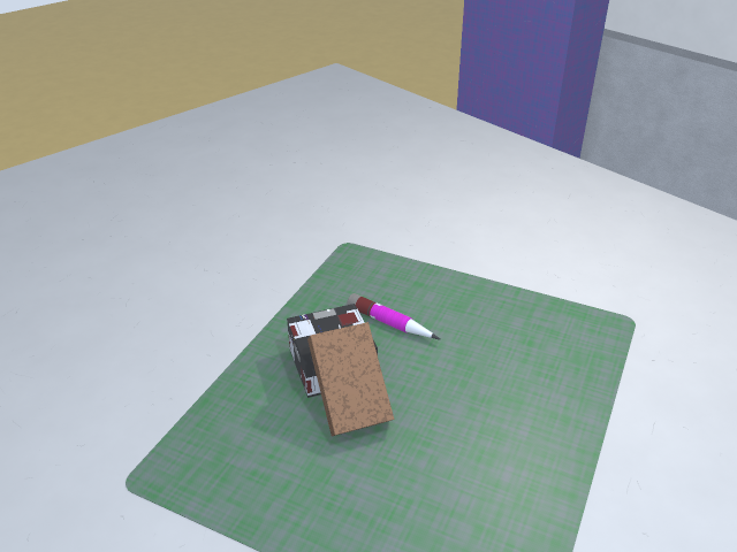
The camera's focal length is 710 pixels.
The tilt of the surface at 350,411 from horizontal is 39 deg.
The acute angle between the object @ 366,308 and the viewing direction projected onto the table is 54 deg.
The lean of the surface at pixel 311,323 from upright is 90 deg.
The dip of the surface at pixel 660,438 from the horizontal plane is 0 deg.
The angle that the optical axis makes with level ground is 36 deg.
